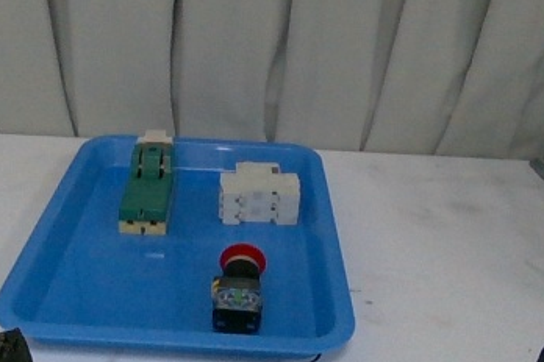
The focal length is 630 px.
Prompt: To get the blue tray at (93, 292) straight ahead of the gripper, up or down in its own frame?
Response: down

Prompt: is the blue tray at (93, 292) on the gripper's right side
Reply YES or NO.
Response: NO

